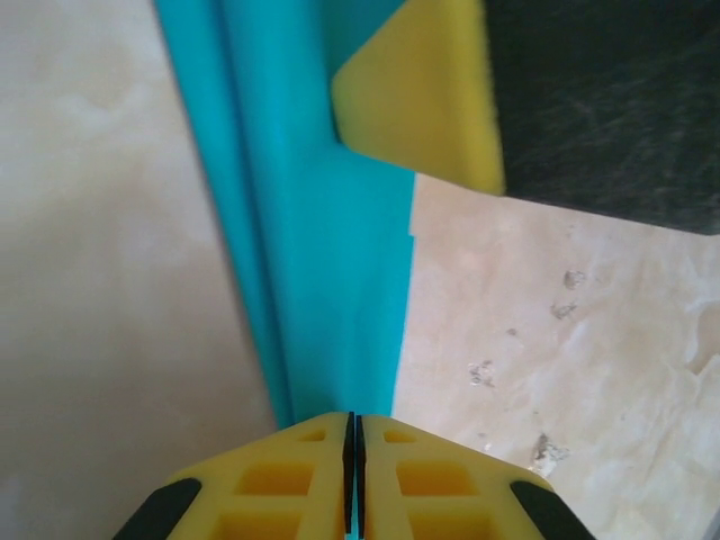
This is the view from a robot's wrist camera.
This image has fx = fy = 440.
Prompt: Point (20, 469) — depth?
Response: Maybe 7.3 cm.

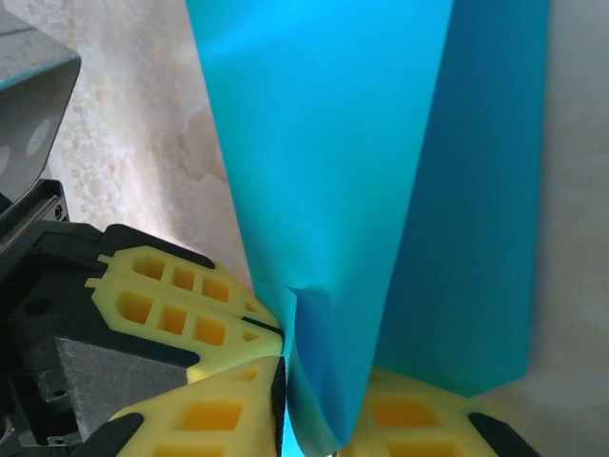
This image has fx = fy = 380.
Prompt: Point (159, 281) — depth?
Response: Maybe 12.2 cm.

